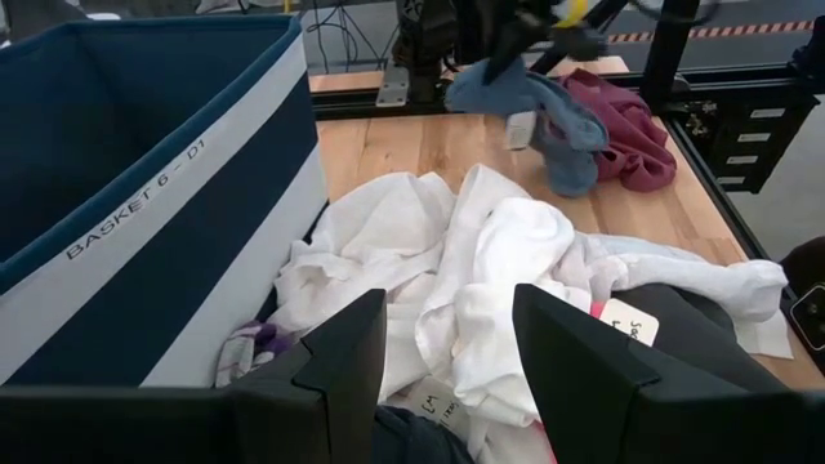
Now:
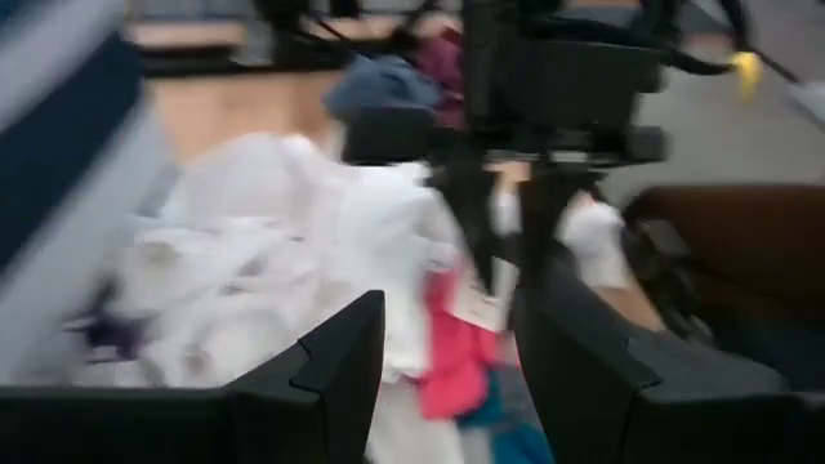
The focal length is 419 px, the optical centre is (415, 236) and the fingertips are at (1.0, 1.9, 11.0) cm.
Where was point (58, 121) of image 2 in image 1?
[261, 163]
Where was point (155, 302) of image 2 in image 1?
[308, 318]
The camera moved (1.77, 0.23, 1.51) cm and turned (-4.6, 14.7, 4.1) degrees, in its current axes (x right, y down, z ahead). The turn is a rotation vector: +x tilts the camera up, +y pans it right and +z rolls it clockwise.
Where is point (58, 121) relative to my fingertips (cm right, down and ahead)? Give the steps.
Same point in image 1: (261, 163)
Lens distortion: small
Corrected for the turn = (261, 163) rotated by (4.6, -14.7, -4.1) degrees = (111, 132)
Disparity in x = 111 - 58 = 53 px
Pixels from centre = 111 - 415 = -304 px
Depth = (focal length · move right - pixels from centre · move ahead) / disparity = (419 · 1.77 - (-304) · 1.51) / 53 = (741.63 - (-459.04)) / 53 = 1200.67 / 53 = 22.7 cm
Right of the camera ≈ -19.6 cm
Down from the camera ≈ -6.3 cm
Offset = (right, down, depth) - fingertips = (-19.6, -6.3, 22.7) - (1.0, 1.9, 11.0) = (-20.6, -8.2, 11.7) cm
Is that point where the fingertips would close? no
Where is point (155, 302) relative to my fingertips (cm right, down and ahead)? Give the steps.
Same point in image 1: (308, 318)
Lens distortion: small
Corrected for the turn = (308, 318) rotated by (4.6, -14.7, -4.1) degrees = (191, 302)
Disparity in x = 191 - 155 = 36 px
Pixels from centre = 191 - 415 = -224 px
Depth = (focal length · move right - pixels from centre · move ahead) / disparity = (419 · 1.77 - (-224) · 1.51) / 36 = (741.63 - (-338.24)) / 36 = 1079.87 / 36 = 30.0 cm
Right of the camera ≈ -18.8 cm
Down from the camera ≈ 4.8 cm
Offset = (right, down, depth) - fingertips = (-18.8, 4.8, 30.0) - (1.0, 1.9, 11.0) = (-19.8, 2.9, 19.0) cm
Is that point where the fingertips would close? no
